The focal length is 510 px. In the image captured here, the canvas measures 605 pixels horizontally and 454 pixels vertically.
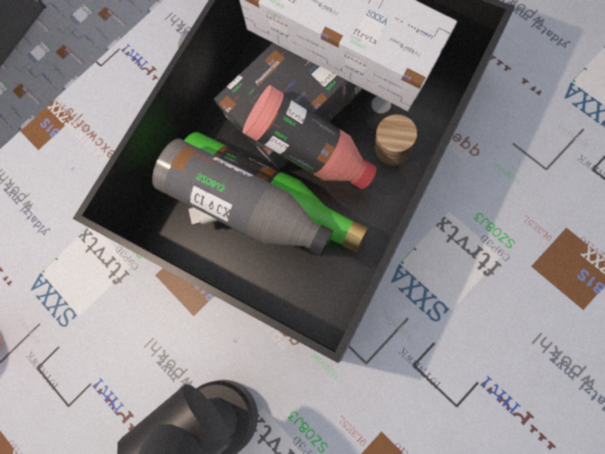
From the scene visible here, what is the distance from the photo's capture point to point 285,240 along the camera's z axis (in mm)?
514

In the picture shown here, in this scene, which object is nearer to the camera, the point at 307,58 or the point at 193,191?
the point at 193,191

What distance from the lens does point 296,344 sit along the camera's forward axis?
0.581 meters

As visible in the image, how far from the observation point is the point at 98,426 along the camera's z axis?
58.1 centimetres

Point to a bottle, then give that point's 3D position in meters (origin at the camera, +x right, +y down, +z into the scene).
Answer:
(306, 139), at (0.004, -0.089, 0.518)

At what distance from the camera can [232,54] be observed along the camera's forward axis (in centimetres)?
65.2

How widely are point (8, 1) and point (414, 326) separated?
1.905m

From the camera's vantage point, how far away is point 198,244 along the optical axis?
0.617 m

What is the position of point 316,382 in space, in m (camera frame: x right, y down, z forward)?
(0.016, 0.173, 0.569)

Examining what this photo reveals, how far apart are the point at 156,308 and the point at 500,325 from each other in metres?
0.394

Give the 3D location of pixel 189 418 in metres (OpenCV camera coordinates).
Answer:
(-0.086, 0.146, 0.390)

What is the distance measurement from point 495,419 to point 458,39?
430mm

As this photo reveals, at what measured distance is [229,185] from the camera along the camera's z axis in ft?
1.672

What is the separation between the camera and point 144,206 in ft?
2.043

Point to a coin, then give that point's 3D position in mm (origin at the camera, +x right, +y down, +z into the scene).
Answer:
(380,105), at (97, -151, 635)

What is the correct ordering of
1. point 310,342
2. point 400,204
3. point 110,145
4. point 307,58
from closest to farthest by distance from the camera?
1. point 310,342
2. point 307,58
3. point 400,204
4. point 110,145

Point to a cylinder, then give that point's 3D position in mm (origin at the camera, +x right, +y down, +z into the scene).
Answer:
(395, 139), at (105, -99, 578)

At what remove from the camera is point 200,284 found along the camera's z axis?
0.485 meters

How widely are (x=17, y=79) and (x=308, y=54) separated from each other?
1.562 m

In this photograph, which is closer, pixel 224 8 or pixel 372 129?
pixel 224 8
